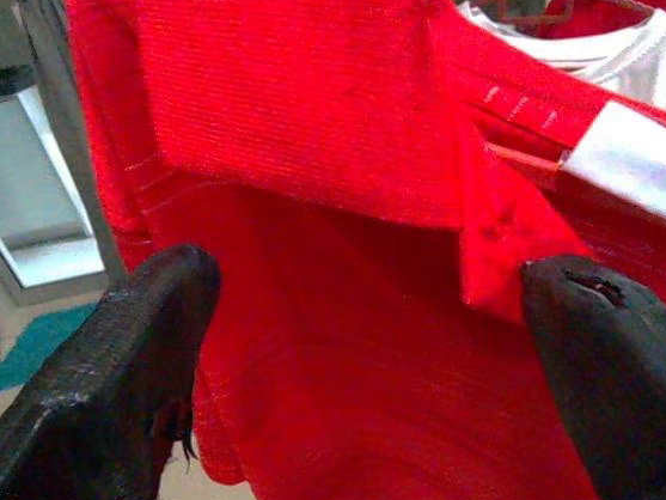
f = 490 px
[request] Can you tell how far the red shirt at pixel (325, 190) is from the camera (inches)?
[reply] 3.7
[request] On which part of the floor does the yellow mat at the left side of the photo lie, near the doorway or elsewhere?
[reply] The mat is teal, not yellow; it lies near the doorway.
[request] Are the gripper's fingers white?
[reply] No, they are black.
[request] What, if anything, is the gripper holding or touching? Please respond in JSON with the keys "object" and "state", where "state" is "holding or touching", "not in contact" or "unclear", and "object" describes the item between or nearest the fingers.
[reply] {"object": "red fabric garment", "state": "unclear"}
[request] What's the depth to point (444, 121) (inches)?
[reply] 3.5
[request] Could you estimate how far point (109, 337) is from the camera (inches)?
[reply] 2.6
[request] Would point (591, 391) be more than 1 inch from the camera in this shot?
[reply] Yep.
